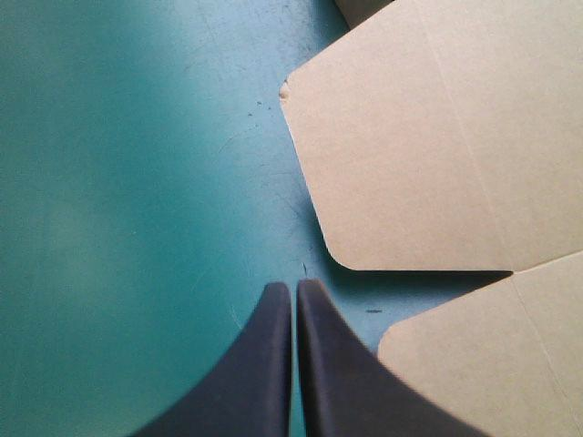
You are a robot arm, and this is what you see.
In camera coordinates, point (335, 410) has a depth of 6 cm.
Point (352, 25) has a depth from the camera of 39 cm.
Point (328, 359) is at a depth of 8 cm.
Looking through the camera, point (380, 290) is about 29 cm away.
